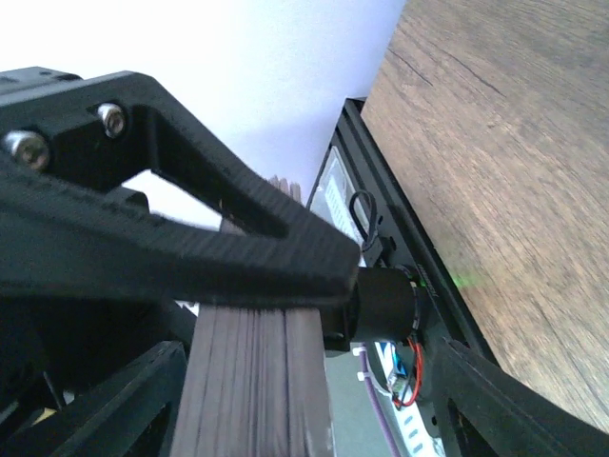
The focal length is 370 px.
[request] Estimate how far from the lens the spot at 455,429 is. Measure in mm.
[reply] Somewhere near 81 mm.
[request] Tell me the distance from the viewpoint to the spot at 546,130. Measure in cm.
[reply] About 22 cm.
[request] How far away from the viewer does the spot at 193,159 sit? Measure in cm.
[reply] Approximately 9 cm.
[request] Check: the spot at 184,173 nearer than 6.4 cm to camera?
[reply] No
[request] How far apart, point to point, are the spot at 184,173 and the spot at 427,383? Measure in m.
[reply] That's roughly 0.27 m.
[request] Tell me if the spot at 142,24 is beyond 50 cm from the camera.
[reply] No
